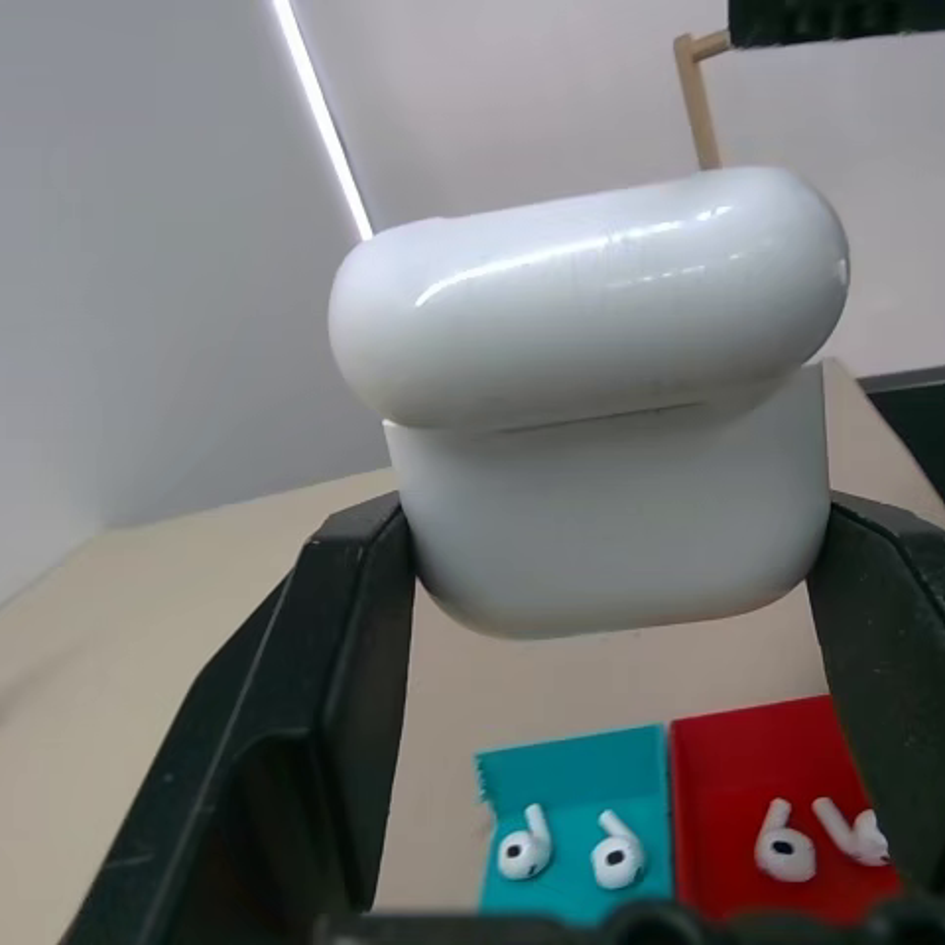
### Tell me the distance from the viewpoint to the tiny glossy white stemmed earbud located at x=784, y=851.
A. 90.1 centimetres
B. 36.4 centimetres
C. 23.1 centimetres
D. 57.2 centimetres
C

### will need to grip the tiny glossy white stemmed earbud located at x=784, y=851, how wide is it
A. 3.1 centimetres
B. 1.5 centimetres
B

